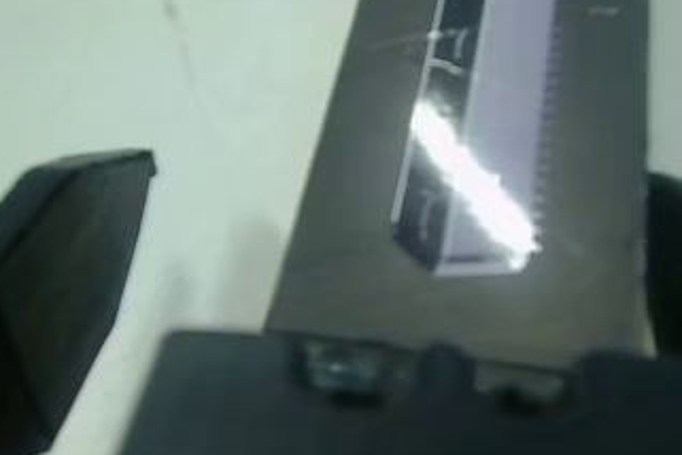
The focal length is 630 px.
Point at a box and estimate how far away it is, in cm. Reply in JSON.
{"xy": [472, 220], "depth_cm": 9.6}
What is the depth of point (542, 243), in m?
0.093
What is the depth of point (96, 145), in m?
0.151
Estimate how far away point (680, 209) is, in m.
0.093
